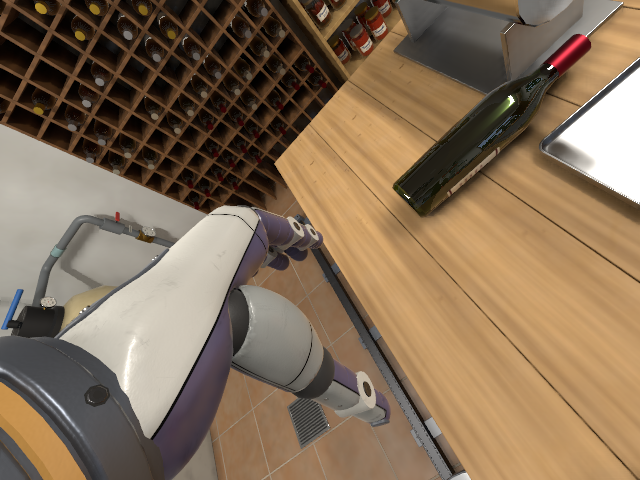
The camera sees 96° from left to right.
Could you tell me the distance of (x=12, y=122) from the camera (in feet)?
4.192

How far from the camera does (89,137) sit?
1.408m

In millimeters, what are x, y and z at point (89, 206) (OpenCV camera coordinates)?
(-1496, -217, 1888)

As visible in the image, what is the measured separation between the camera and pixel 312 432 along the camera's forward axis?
139.2 centimetres

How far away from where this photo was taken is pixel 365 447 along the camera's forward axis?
1.230m

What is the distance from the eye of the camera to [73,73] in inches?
48.50

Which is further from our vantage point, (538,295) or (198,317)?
(538,295)

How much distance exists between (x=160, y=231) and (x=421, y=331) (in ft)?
7.476

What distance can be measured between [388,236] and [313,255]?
126.2 centimetres

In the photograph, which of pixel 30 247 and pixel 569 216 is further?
pixel 30 247

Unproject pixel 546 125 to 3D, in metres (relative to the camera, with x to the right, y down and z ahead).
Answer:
(0.322, -0.163, 0.414)

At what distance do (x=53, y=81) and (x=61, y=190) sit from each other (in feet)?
2.332

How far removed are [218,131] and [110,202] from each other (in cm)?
87.2

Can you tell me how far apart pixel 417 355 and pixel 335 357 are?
3.660 ft

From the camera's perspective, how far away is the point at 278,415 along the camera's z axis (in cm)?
153.8

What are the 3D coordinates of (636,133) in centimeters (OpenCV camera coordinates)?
(38.0, -12.8, 34.9)

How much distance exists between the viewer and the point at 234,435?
5.483ft

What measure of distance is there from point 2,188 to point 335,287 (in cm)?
193.6

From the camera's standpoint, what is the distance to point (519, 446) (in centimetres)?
32.4

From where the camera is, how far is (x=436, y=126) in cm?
52.2

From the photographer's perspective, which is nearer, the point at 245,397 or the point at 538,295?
the point at 538,295

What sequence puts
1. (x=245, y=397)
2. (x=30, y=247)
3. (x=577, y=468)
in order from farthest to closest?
(x=30, y=247) → (x=245, y=397) → (x=577, y=468)

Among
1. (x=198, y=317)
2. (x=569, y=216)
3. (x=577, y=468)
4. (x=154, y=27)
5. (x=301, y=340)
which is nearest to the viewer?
(x=198, y=317)
